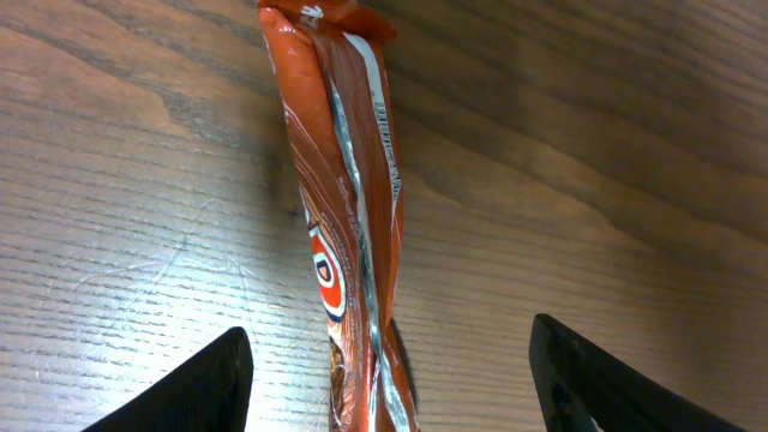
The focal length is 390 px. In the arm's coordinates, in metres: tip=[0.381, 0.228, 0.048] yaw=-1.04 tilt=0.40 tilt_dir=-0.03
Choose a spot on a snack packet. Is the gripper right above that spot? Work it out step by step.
Snack packet: at (348, 179)
Where the gripper would land: (348, 291)
Gap right in the picture: about -0.006 m
Gap up in the picture: about 0.044 m
Picture right, in the arm's axes = (cos(yaw), sin(yaw)) = (cos(-1.04), sin(-1.04)) = (0.506, -0.862)
Picture up, in the arm's axes = (-sin(yaw), cos(yaw)) = (0.862, 0.506)
Move = gap right * picture right + gap up * picture up = -0.006 * (0.506, -0.862) + 0.044 * (0.862, 0.506) = (0.035, 0.027) m
Goal = tip + move = (0.381, 0.228) + (0.035, 0.027) = (0.416, 0.255) m
Distance to move = sqrt(0.035^2 + 0.027^2) = 0.044 m
Lined up (within 0.02 m)? 0.044 >= 0.02, so no
